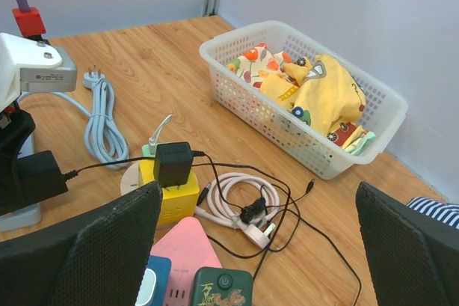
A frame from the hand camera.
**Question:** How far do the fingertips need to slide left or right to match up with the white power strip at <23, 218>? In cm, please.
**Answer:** 27.3 cm left.

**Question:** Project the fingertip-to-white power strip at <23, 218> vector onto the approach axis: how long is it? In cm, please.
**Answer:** 8.9 cm.

